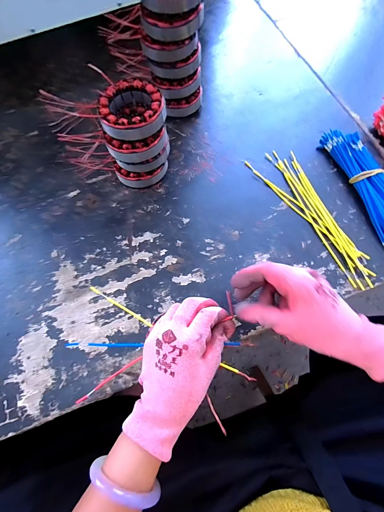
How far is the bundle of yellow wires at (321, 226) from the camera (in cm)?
38.4
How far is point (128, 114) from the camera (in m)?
0.32
